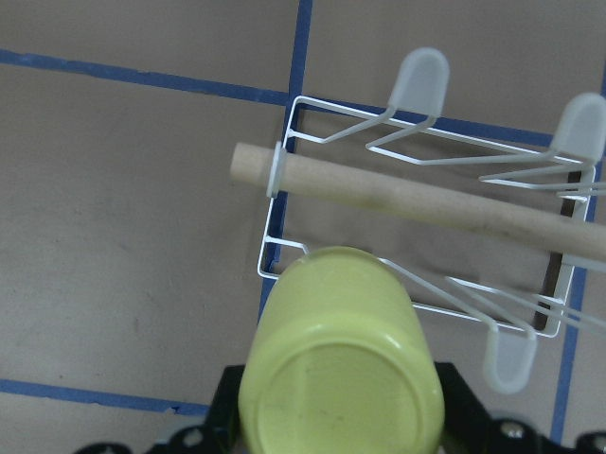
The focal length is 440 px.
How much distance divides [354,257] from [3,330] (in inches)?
11.29

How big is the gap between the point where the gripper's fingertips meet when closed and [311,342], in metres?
0.041

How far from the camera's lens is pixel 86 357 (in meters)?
0.324

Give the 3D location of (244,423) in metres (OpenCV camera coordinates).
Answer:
(-0.018, 0.058, 0.130)

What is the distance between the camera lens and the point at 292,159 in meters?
0.152

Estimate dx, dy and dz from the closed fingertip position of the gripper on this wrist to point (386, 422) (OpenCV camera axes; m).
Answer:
(0.012, 0.000, -0.030)

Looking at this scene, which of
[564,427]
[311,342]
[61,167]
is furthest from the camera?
[564,427]

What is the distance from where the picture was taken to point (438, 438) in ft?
0.428

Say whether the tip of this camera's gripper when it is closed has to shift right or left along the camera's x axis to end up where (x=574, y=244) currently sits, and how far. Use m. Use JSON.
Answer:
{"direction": "right", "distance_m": 0.085}

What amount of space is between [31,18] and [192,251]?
0.202m

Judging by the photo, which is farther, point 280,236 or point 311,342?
point 280,236

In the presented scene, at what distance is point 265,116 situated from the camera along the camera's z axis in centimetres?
32.1

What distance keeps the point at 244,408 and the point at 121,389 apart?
23.9cm

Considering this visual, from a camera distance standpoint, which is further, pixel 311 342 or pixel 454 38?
pixel 454 38

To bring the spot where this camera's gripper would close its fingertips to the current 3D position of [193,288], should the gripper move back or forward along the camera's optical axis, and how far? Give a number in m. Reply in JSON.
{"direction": "forward", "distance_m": 0.165}

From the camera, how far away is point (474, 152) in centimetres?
32.8

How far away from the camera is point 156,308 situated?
1.064 ft

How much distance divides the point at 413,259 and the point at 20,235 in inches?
11.36

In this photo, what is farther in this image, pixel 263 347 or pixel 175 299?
pixel 175 299

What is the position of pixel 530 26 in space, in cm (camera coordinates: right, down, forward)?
(16.8, -15.0, 32.7)

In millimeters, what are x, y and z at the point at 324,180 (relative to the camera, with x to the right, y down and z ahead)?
(7, -16, 152)

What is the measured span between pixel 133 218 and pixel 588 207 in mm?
339

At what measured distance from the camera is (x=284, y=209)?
32.4 centimetres

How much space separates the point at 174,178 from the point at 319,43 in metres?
0.144

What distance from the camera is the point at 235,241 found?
32.5 cm

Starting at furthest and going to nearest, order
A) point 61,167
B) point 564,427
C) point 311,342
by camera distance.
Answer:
point 564,427 > point 61,167 > point 311,342

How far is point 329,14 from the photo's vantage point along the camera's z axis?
32.0cm
